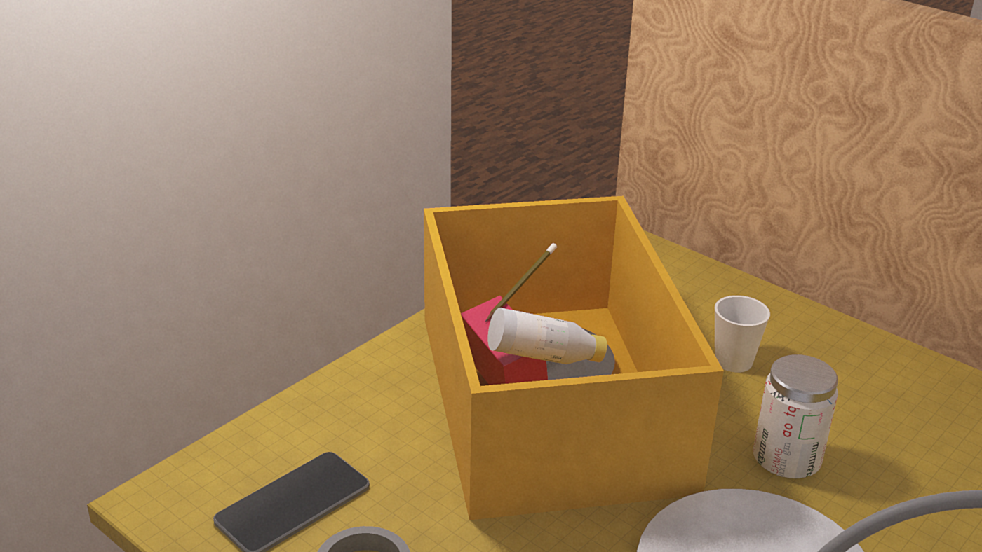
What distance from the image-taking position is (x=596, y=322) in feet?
5.020

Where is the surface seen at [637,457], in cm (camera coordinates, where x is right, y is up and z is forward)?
(15.5, -19.1, 120.9)

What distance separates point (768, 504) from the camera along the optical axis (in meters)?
1.227

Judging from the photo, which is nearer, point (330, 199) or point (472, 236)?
point (472, 236)

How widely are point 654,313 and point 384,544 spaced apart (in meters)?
0.422

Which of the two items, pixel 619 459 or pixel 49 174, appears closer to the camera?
pixel 619 459

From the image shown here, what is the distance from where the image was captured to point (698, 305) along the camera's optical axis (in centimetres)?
157.6

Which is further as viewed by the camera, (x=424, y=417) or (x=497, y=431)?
(x=424, y=417)

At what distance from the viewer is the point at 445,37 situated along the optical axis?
6.133ft

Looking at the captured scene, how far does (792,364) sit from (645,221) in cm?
61.7

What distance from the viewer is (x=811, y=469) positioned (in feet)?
4.176

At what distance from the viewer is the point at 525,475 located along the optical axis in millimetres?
1195

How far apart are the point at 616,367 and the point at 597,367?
0.105 feet

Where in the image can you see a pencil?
(522,280)

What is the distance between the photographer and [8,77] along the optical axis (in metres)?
1.318

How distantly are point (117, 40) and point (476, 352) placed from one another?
0.585 metres

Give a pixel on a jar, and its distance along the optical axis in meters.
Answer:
[795,416], 1.230 meters

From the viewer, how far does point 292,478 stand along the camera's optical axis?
4.104 feet

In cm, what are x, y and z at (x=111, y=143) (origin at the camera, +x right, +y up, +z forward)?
(-48.4, 16.8, 145.8)
